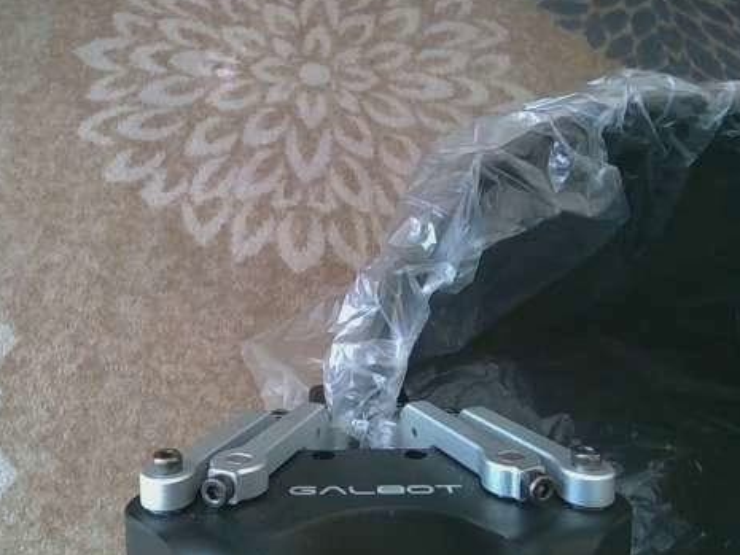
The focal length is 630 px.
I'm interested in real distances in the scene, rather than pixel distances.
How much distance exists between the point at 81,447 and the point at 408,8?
0.55 m

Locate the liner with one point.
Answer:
(481, 204)

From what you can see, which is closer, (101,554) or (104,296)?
(101,554)

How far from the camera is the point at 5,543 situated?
392 mm

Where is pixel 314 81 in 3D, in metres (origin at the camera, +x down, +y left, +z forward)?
(-0.194, 0.056, 0.612)

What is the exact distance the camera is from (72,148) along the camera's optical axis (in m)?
0.53

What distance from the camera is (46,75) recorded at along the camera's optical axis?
556mm

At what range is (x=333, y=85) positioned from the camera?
0.61 m

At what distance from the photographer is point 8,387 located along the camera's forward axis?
43.2 centimetres

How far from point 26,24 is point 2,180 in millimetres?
186

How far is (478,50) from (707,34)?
0.957 ft

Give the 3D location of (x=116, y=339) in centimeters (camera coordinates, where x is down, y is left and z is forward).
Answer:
(4.7, 19.1, 46.3)

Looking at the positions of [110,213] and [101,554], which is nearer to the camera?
[101,554]

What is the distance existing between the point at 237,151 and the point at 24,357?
0.25 meters

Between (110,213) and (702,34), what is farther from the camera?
(702,34)

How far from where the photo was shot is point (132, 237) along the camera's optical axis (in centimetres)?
50.2

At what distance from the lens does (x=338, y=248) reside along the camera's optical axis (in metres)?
0.53

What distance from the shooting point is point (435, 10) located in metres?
0.69
